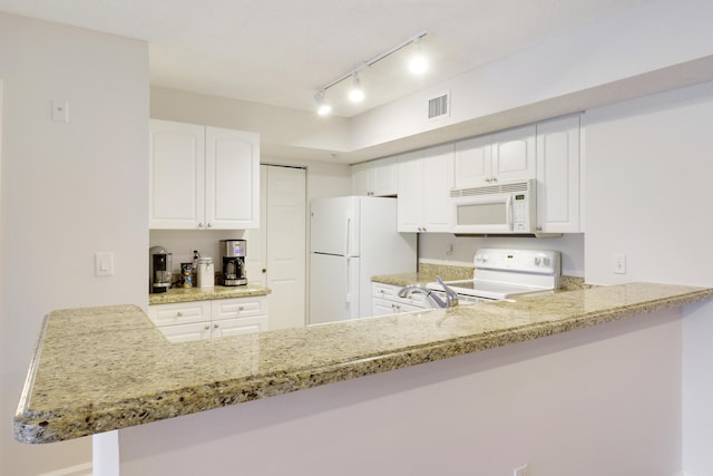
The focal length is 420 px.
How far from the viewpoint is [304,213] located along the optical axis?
15.2 ft

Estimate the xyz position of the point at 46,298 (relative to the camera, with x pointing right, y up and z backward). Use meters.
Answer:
(-1.65, -0.32, -2.26)

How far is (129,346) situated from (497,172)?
2.86m

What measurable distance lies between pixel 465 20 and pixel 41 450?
3.19 metres

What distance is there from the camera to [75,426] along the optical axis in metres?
0.65

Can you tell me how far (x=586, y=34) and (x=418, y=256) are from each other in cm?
258

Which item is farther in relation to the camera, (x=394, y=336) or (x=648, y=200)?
(x=648, y=200)

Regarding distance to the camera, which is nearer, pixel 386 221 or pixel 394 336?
pixel 394 336

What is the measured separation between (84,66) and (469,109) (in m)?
2.39

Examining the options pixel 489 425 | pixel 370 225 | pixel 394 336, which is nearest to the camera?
pixel 394 336

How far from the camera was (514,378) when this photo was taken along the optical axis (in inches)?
57.9

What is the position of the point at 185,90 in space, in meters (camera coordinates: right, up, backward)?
(-1.38, 1.19, -3.42)

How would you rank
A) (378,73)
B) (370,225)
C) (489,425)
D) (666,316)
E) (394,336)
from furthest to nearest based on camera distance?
(370,225), (378,73), (666,316), (489,425), (394,336)

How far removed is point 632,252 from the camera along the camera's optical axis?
248 centimetres

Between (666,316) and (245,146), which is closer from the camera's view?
(666,316)

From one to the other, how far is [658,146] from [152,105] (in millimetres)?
3463

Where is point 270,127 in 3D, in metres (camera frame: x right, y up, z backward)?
(-0.77, 0.98, -3.79)

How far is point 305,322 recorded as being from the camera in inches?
181

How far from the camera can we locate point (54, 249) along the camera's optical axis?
2.27 meters

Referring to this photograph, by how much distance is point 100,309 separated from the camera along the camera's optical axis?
4.86 feet

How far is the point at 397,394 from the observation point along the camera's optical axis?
1.19 metres

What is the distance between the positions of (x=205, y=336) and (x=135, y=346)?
2238 mm

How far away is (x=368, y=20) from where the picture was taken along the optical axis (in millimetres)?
2291
